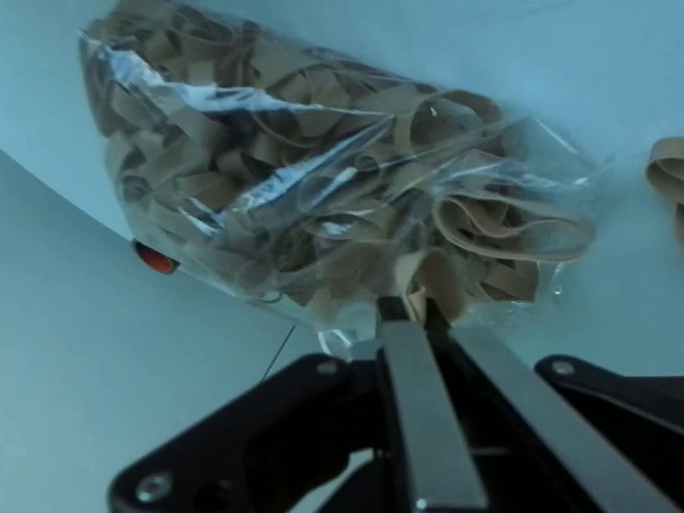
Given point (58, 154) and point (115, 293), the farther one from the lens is point (115, 293).
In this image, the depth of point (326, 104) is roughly 235 mm.
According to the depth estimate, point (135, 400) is 623 mm from the camera.
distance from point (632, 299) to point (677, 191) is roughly 92 mm
